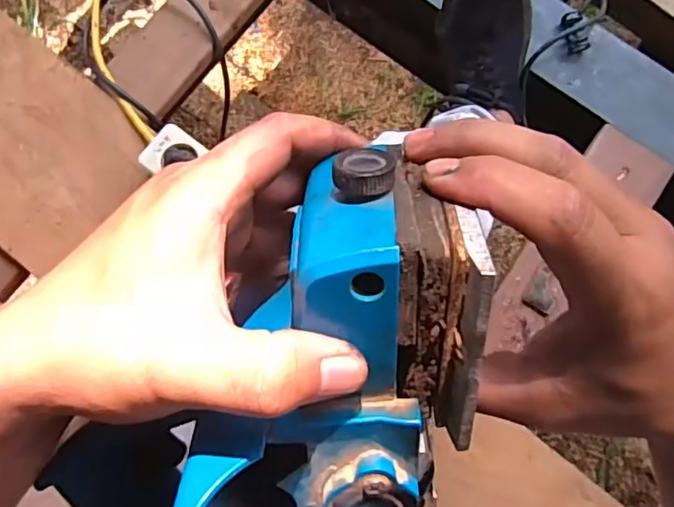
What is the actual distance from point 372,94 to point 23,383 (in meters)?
1.577

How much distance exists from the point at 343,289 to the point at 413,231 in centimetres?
2.6

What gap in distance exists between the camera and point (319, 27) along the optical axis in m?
1.716

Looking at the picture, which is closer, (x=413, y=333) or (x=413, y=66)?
(x=413, y=333)

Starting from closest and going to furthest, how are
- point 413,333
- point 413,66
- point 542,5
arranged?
point 413,333 < point 542,5 < point 413,66

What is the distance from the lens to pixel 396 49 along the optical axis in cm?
89.1

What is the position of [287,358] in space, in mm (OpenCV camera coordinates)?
(-13, 28, 170)

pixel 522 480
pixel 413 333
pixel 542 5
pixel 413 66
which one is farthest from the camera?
pixel 413 66

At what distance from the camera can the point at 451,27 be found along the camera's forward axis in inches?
25.06

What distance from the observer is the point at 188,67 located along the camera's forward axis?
672 mm

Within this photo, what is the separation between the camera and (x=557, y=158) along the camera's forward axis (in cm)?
18.6

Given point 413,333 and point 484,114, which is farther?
point 484,114

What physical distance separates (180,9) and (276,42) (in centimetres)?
109.6

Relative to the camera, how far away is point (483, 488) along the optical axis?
59.5 cm

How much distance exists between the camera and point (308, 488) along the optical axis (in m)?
0.211

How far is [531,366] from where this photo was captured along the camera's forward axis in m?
0.221

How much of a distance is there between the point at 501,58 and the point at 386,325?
0.530m

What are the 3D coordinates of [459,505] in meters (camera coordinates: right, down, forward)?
(0.119, 0.237, 0.598)

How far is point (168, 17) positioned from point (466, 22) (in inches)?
13.70

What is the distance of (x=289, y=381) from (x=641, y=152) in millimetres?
613

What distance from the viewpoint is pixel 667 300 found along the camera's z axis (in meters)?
0.187

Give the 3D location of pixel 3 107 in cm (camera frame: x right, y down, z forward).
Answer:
(-37.5, -16.7, 65.8)
